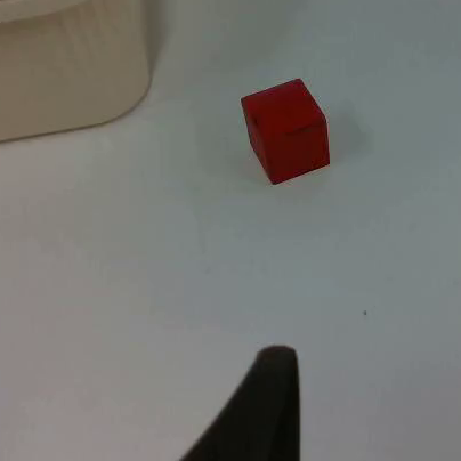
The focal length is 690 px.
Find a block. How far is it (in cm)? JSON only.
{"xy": [285, 119], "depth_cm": 48.4}
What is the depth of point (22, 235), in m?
0.496
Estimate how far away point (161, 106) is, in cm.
58.2
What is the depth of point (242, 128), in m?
0.560
